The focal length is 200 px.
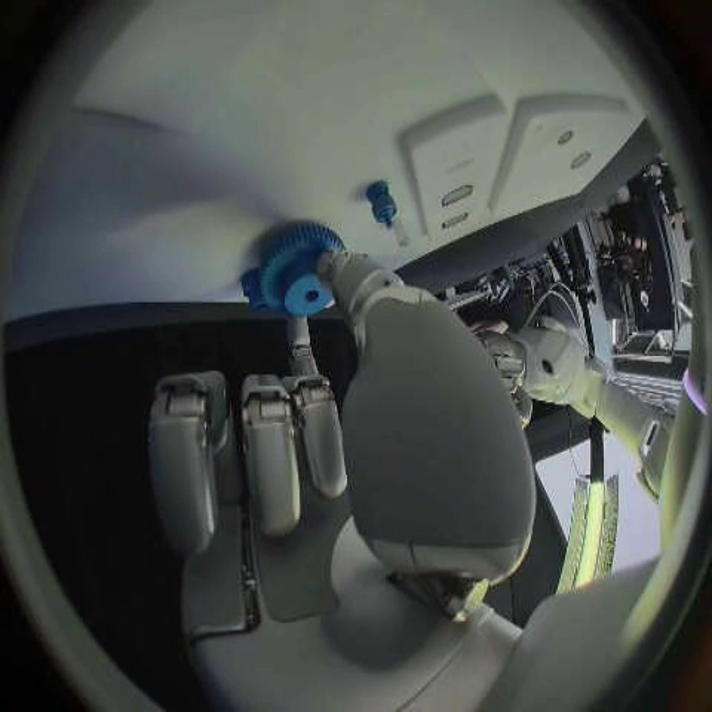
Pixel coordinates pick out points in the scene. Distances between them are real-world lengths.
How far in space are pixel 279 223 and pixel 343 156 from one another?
0.047 meters

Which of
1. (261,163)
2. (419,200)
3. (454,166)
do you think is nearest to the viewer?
(261,163)

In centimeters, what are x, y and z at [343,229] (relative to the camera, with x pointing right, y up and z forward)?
(-0.5, 7.1, 12.9)

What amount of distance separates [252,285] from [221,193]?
0.228 feet

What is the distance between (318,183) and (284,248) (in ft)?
0.117

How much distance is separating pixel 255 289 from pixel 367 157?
0.331 feet

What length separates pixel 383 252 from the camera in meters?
0.187

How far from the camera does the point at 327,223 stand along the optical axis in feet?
0.386

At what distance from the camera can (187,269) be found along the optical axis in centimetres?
9.4

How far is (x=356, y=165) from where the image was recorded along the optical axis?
80 mm

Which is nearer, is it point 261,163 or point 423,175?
point 261,163

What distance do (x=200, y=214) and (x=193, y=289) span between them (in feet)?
0.218

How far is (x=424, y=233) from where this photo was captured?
169 mm

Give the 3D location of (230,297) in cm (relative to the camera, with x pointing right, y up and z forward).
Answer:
(-10.2, 4.0, 15.1)

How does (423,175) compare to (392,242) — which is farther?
(392,242)

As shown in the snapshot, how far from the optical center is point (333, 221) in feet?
0.388

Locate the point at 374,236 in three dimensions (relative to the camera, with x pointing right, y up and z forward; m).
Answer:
(0.020, 0.078, 0.152)

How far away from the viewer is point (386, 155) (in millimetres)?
77

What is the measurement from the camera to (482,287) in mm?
1294

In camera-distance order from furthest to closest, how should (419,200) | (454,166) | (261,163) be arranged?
(419,200) > (454,166) > (261,163)

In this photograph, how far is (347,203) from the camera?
10.5cm

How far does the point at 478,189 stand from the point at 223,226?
0.164 m

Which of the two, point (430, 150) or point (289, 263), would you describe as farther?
point (289, 263)
